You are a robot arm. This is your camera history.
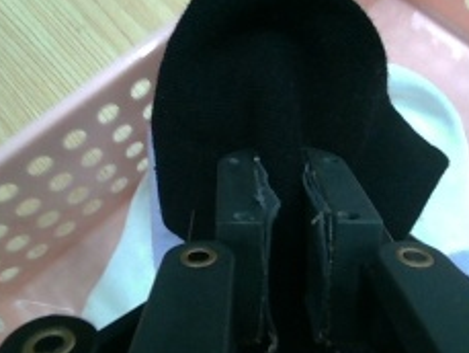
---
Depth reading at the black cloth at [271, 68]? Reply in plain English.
From the viewpoint of this photo, the black cloth at [271, 68] is 113 mm away.

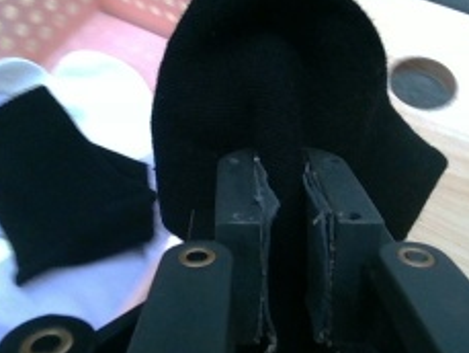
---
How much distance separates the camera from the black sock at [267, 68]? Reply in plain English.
In camera coordinates, the black sock at [267, 68] has a depth of 108 mm.

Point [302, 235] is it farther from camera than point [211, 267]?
Yes

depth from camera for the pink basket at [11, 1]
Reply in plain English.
The range from the camera to the pink basket at [11, 1] is 295 mm.

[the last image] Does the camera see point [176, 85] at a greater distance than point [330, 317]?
Yes

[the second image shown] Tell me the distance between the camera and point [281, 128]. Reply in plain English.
The distance from the camera to point [281, 128] comes out to 103 mm.

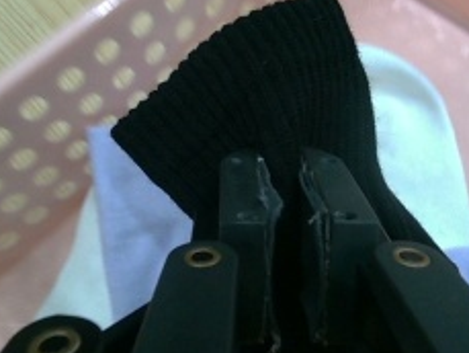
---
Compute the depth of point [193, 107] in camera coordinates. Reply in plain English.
Seen from the camera, point [193, 107] lies at a depth of 125 mm.

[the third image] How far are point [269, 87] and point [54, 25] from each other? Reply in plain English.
The actual distance between point [269, 87] and point [54, 25] is close to 172 mm.

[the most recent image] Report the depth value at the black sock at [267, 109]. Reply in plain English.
The black sock at [267, 109] appears at a camera distance of 121 mm.

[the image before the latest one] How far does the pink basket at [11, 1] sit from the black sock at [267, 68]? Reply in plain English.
Measured in 3D, the distance from the black sock at [267, 68] to the pink basket at [11, 1] is 261 mm.

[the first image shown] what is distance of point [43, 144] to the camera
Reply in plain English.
The camera sees point [43, 144] at a depth of 151 mm.

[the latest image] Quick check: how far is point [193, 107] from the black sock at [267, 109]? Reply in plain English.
The distance separating point [193, 107] and the black sock at [267, 109] is roughly 21 mm.

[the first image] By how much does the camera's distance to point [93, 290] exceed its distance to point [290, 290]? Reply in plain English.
Point [93, 290] is farther from the camera than point [290, 290] by 107 mm.

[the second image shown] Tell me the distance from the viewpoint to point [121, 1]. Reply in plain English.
Point [121, 1] lies at roughly 346 mm from the camera.

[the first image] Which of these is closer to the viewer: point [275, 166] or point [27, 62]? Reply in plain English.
Point [275, 166] and point [27, 62] differ in depth, and the closer of them is point [275, 166].

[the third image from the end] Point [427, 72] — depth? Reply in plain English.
The depth of point [427, 72] is 232 mm.

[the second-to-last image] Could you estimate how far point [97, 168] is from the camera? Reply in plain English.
The distance from the camera to point [97, 168] is 267 mm.

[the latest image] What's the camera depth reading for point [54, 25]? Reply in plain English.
The depth of point [54, 25] is 242 mm.

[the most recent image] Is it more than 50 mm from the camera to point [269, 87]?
Yes

